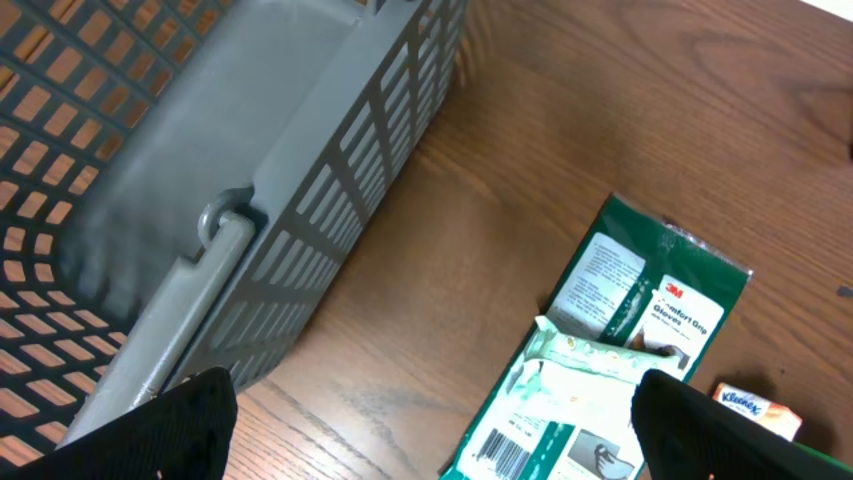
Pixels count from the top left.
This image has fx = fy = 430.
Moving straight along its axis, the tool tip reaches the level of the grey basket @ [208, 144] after 0.334 m.
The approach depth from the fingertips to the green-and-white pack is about 0.254 m.
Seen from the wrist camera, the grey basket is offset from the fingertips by 0.210 m to the left.
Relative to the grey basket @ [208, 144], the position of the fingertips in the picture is lower.
